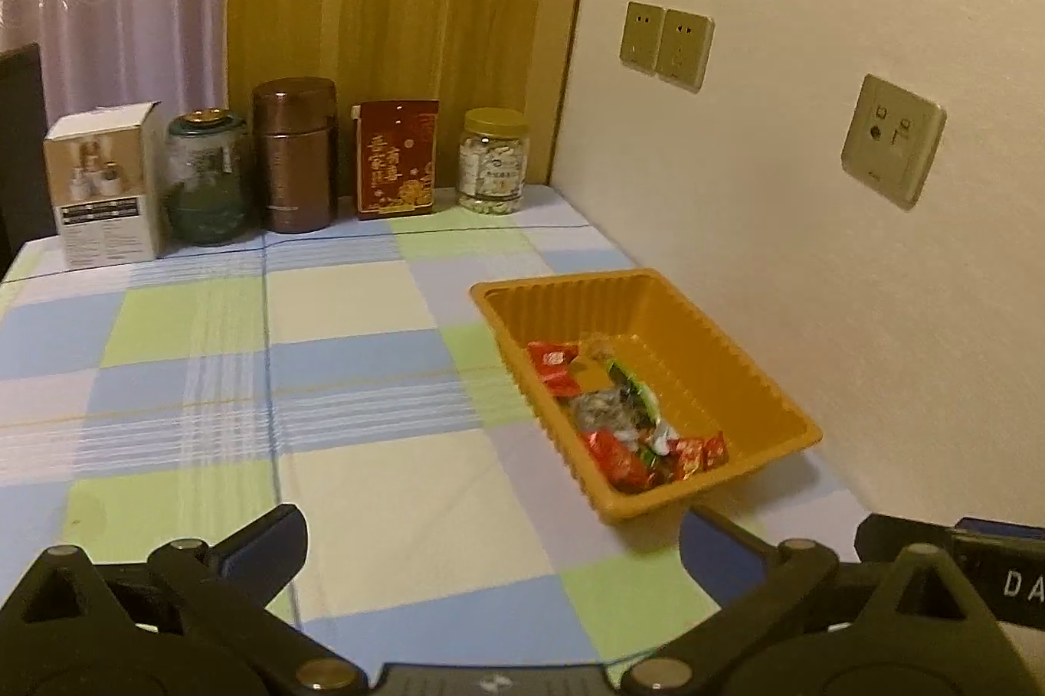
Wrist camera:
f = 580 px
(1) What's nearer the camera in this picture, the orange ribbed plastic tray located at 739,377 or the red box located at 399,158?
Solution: The orange ribbed plastic tray.
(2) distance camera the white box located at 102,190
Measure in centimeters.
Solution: Depth: 54.0 centimeters.
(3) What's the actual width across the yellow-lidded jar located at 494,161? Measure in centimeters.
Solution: Best guess: 9.5 centimeters.
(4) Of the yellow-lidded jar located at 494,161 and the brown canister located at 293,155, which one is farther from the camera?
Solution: The yellow-lidded jar is deeper.
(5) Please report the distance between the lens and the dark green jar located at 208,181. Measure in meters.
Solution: It's roughly 0.614 meters from the lens.
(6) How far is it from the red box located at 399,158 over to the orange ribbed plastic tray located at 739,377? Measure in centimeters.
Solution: That's roughly 49.9 centimeters.
